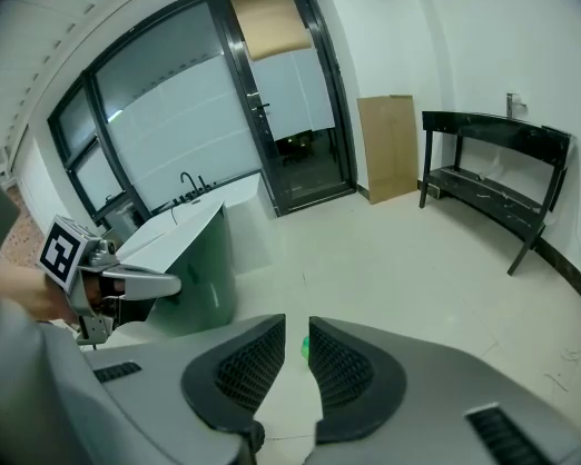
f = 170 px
> Do you think pixel 347,236 or pixel 292,283 is closer to the camera?
Pixel 292,283 sits closer.
> Which sits in front relative to the camera, pixel 232,215 or pixel 309,221?
Looks like pixel 232,215.
> Could you estimate how far pixel 335,277 is from the camera? Measure in m. Roughly is fine.
Roughly 1.0 m from the viewpoint.
> Pixel 385,164 closer than 2 m to the lens?
Yes
> I'm checking: pixel 371,170 further than 2.8 m from the camera?
No
> Kindly provide the distance between pixel 335,277 and pixel 309,221. Measure in m. Roughly is fine.
Just about 0.7 m.
